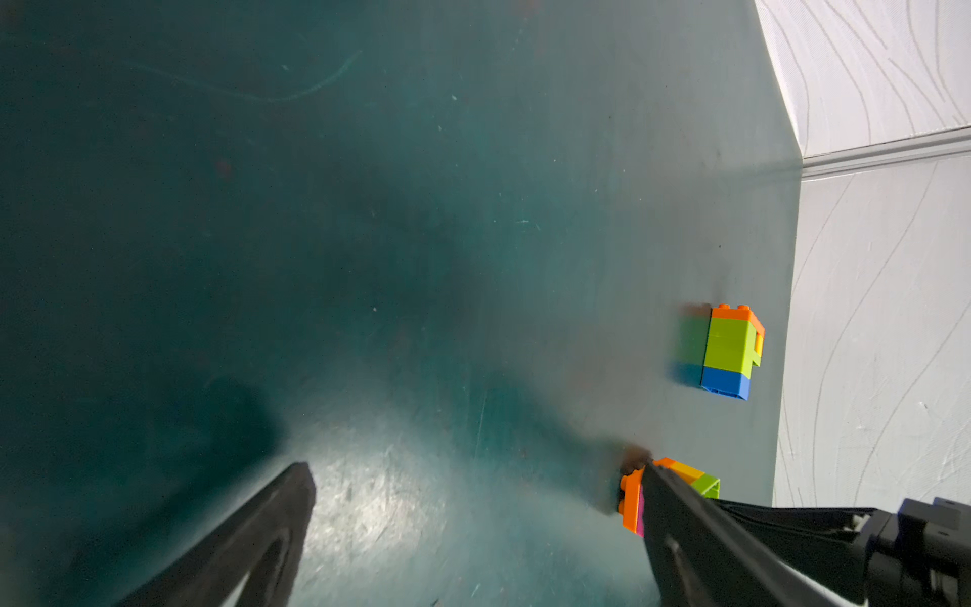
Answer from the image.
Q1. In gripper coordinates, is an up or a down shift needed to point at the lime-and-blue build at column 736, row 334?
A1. Go down.

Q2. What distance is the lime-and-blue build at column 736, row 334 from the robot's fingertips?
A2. 12.8 in, roughly.

